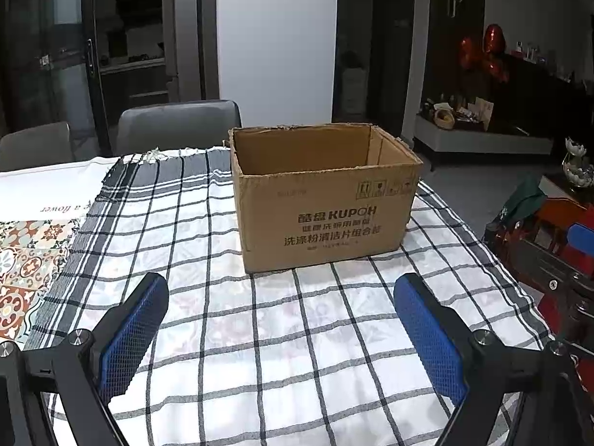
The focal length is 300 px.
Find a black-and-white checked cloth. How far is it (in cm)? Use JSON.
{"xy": [265, 349], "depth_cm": 29.2}
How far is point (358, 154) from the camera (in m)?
0.488
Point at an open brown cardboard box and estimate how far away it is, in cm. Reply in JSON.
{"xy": [323, 213], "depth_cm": 35.4}
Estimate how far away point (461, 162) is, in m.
2.460
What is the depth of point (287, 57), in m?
1.382
